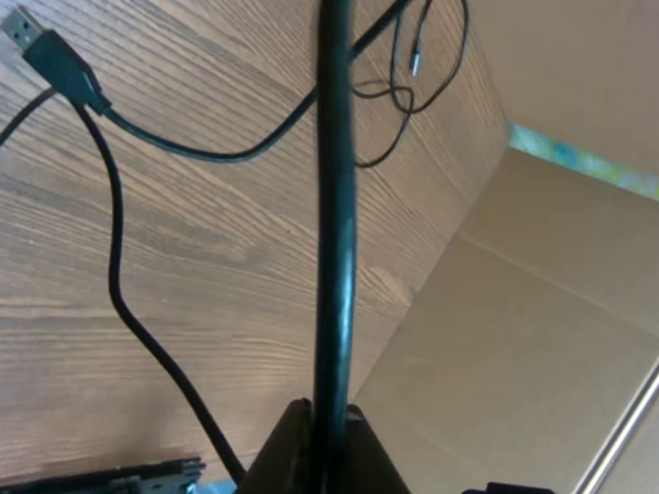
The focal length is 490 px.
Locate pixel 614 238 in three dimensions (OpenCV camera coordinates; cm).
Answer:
(52.4, -1.5, 89.0)

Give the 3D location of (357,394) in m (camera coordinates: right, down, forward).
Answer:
(0.060, 0.318, 1.047)

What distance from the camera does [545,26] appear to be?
0.623m

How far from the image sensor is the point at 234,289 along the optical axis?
59.3cm

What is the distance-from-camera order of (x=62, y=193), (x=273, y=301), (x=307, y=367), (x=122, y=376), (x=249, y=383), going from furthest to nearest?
(x=307, y=367) → (x=249, y=383) → (x=273, y=301) → (x=122, y=376) → (x=62, y=193)

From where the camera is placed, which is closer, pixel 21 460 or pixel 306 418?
pixel 306 418

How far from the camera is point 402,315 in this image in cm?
102.8

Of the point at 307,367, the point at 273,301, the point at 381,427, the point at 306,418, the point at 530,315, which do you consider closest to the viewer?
the point at 306,418

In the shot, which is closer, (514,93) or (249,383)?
(249,383)

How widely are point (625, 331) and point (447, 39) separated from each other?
584 mm

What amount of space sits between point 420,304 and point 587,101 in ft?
1.637

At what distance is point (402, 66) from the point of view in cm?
63.3

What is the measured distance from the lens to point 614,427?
0.812 m

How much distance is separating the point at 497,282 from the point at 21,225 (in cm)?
83.4

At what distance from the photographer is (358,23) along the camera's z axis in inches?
21.25

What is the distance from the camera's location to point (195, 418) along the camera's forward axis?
656mm

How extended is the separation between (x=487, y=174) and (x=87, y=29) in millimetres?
835

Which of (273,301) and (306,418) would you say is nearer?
(306,418)

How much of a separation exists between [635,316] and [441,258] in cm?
36.9

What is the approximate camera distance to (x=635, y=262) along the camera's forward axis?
0.863 m

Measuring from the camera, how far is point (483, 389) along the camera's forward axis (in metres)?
0.931

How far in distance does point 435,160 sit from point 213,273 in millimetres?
443

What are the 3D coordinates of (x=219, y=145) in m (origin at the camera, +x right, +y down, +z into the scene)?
(-0.108, -0.099, 0.477)
